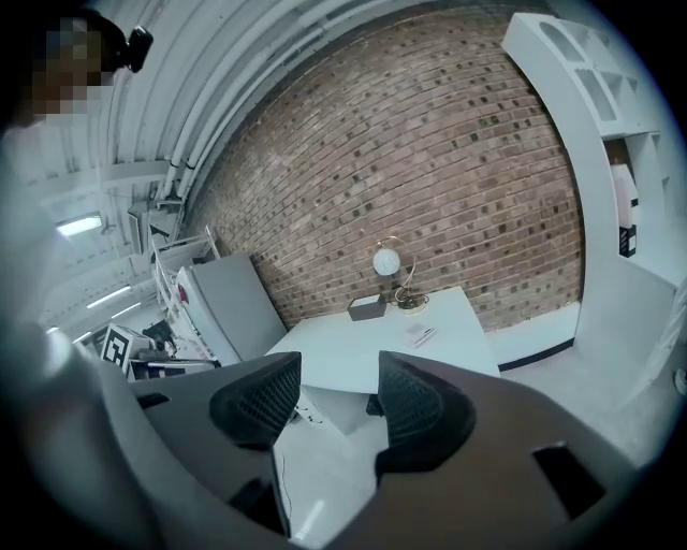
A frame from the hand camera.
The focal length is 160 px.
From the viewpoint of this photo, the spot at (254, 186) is 110.5 cm away.
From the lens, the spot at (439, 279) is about 81.9 cm away.
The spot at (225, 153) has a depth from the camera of 112.0 cm.
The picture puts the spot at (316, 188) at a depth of 92.8 cm.
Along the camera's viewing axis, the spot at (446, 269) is 78.7 cm out.
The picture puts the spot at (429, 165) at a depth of 65.4 cm.
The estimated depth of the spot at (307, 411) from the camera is 85.5 cm.
